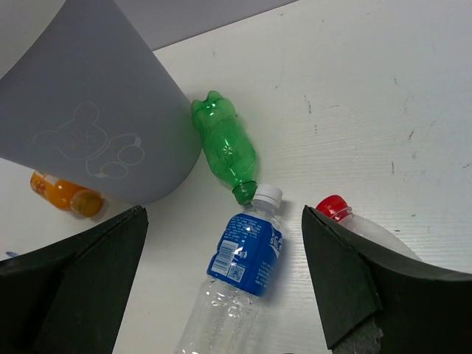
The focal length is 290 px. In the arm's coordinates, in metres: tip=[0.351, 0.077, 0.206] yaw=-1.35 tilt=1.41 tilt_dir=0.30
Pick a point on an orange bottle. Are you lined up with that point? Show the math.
Orange bottle: pixel (64, 195)
Going straight down, the gripper lands at: (308, 277)
Offset right in the picture ≈ -0.359 m
Offset up in the picture ≈ 0.143 m
Picture right, in the arm's axes = (cos(yaw), sin(yaw)) = (cos(-1.35), sin(-1.35)) = (0.219, -0.976)
Picture up, in the arm's axes = (-sin(yaw), cos(yaw)) = (0.976, 0.219)
Move = offset right × picture right + offset up × picture up = -0.359 × (0.219, -0.976) + 0.143 × (0.976, 0.219) = (0.061, 0.382) m
New position = tip + move = (0.351, 0.077) + (0.061, 0.382) = (0.412, 0.459) m
Distance to move = √(0.061² + 0.382²) = 0.387 m
Lined up (within 0.02 m)? 0.387 ≥ 0.02, so no
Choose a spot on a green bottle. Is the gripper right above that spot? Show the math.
Green bottle: pixel (228, 149)
Going straight down, the gripper lands at: (308, 277)
Offset right in the picture ≈ -0.073 m
Offset up in the picture ≈ 0.156 m
Picture right, in the arm's axes = (cos(yaw), sin(yaw)) = (cos(-1.35), sin(-1.35)) = (0.219, -0.976)
Picture up, in the arm's axes = (-sin(yaw), cos(yaw)) = (0.976, 0.219)
Move = offset right × picture right + offset up × picture up = -0.073 × (0.219, -0.976) + 0.156 × (0.976, 0.219) = (0.136, 0.105) m
New position = tip + move = (0.351, 0.077) + (0.136, 0.105) = (0.487, 0.182) m
Distance to move = √(0.136² + 0.105²) = 0.172 m
Lined up (within 0.02 m)? 0.172 ≥ 0.02, so no
